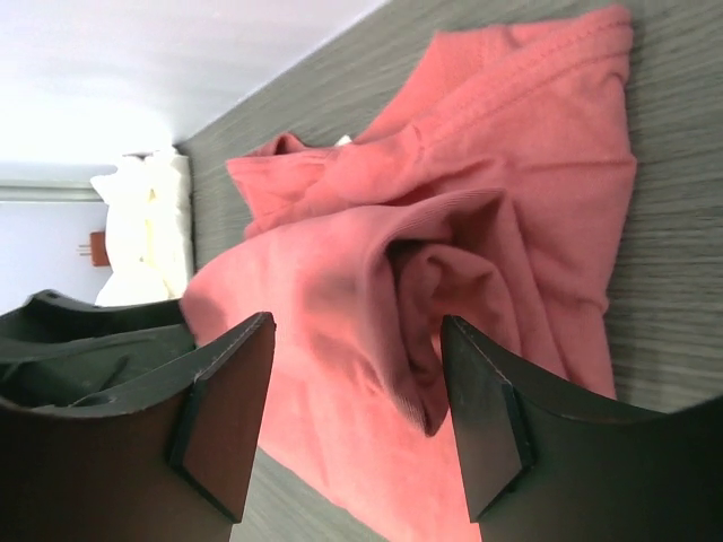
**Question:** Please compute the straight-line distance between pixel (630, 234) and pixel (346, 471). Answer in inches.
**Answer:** Approximately 6.2 inches.

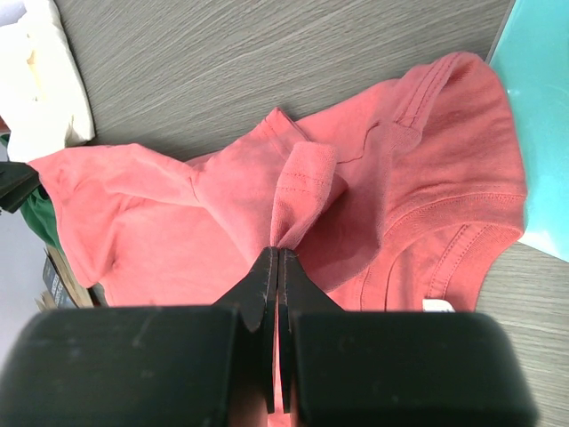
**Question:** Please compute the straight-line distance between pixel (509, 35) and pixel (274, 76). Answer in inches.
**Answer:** Approximately 6.5 inches.

